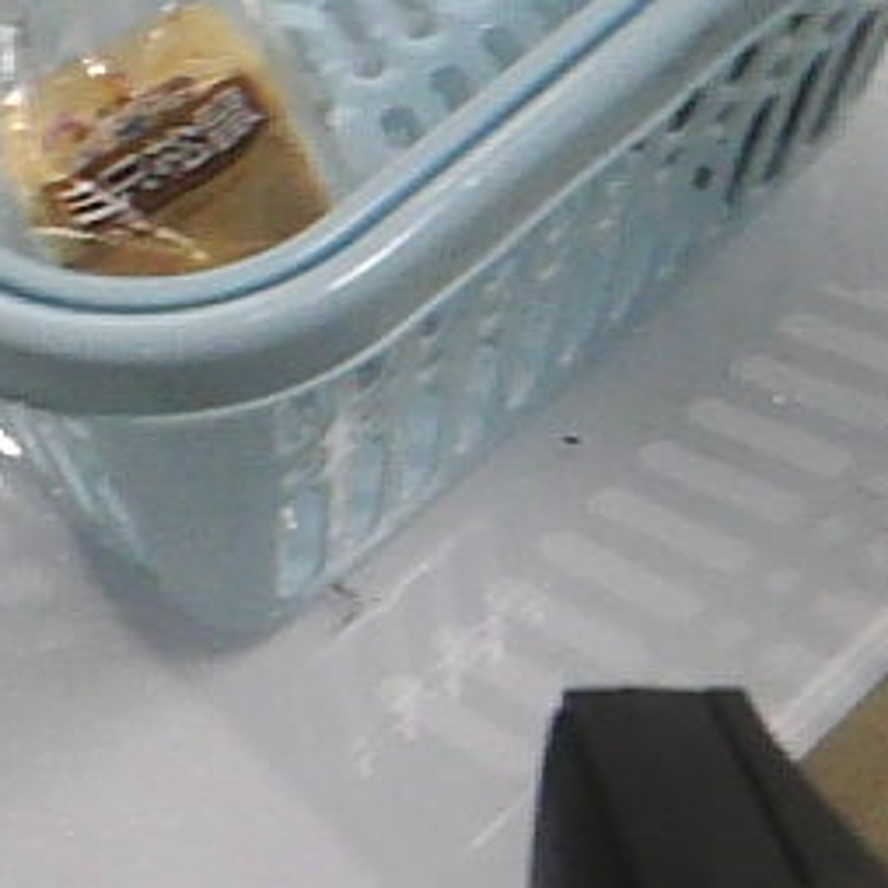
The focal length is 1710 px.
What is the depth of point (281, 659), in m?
0.429
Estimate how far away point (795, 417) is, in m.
0.452
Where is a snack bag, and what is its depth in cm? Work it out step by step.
Pixel: (155, 155)
Opposite edges: (29, 221), (283, 95)
Size in the image = sqrt((283 - 29)^2 + (221 - 95)^2) = 284 px
True size: about 6.9 cm
Distance from the camera = focal length * true size / size in the image = 1710 * 6.9 / 284 = 41.5 cm
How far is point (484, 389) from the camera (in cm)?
40.6
